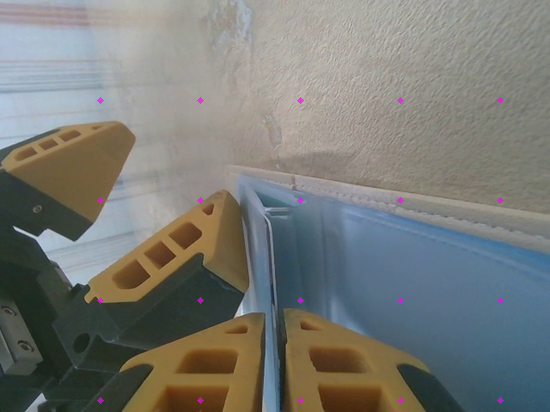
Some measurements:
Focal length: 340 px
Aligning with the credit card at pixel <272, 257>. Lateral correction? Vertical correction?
left: 0.1 cm and up: 0.5 cm
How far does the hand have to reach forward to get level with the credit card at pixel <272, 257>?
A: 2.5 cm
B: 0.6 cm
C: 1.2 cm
A
